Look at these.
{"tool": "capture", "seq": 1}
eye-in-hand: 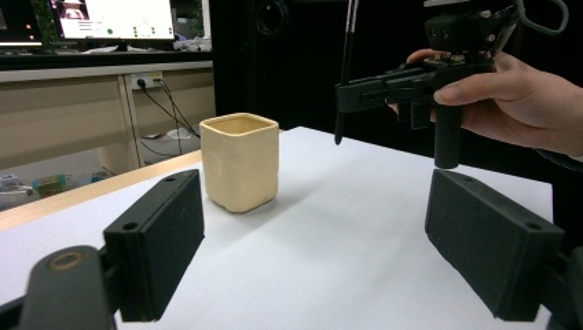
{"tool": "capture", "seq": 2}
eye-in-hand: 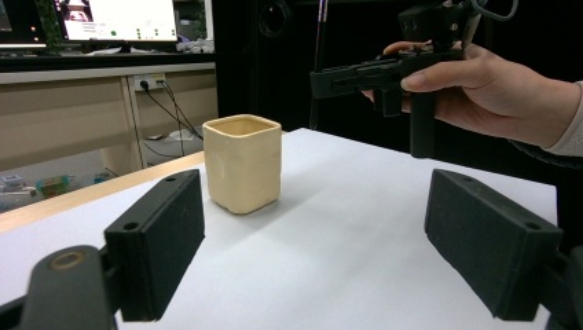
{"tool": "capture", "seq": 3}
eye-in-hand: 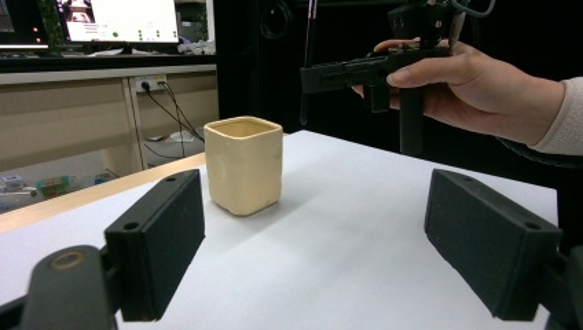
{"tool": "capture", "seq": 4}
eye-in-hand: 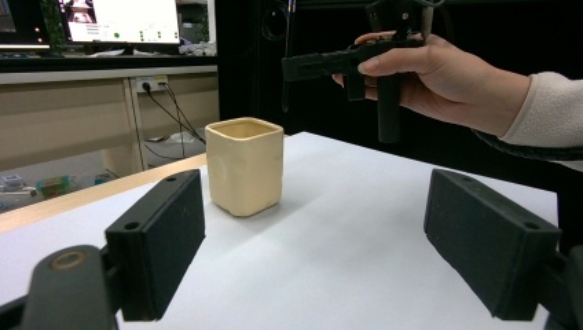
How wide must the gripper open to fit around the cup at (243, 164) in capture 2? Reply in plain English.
In reality, the cup at (243, 164) in capture 2 is 4 in wide.
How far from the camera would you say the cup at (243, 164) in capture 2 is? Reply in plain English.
The distance from the camera to the cup at (243, 164) in capture 2 is 14 in.
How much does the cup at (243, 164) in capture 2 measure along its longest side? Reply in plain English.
The overall length of the cup at (243, 164) in capture 2 works out to 5 in.
